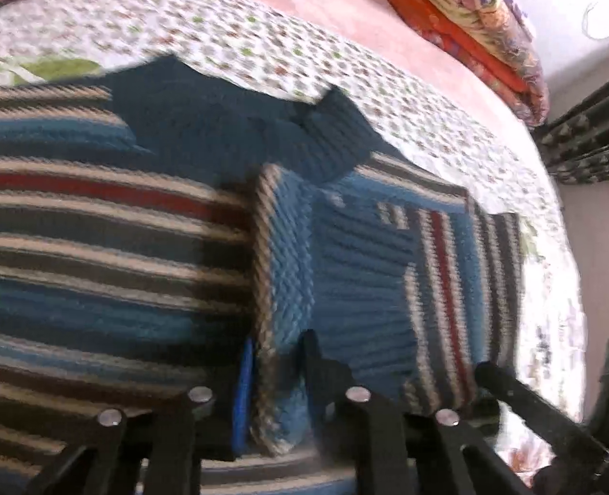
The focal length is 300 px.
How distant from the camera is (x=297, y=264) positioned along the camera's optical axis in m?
0.138

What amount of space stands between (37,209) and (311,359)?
0.152m

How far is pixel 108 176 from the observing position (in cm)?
12.7

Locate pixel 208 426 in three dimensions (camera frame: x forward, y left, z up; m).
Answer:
(0.063, 0.024, -0.046)

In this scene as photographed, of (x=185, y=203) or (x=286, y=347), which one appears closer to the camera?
(x=286, y=347)

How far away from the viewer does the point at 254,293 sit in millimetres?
130

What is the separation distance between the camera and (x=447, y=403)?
173mm

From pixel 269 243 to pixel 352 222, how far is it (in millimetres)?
63

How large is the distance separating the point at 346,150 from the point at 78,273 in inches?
7.10

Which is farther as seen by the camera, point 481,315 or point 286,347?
point 481,315

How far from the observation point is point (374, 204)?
0.640ft

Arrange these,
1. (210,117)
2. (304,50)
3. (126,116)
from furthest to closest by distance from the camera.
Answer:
(304,50) > (210,117) > (126,116)

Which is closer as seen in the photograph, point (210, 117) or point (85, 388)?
point (85, 388)

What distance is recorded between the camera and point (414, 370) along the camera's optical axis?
17.1 cm

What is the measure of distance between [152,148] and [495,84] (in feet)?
2.634

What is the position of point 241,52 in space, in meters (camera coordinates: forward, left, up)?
(0.211, 0.050, 0.170)

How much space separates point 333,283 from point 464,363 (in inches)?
5.13

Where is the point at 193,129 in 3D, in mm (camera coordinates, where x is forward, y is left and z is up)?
(155, 63, 70)

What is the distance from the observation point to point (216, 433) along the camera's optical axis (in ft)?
0.201

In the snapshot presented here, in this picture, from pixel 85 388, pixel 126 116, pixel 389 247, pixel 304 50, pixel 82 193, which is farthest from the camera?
pixel 304 50

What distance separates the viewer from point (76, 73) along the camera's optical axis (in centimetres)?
14.0

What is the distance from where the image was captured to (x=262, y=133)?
0.574ft

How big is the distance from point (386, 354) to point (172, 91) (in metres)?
0.211
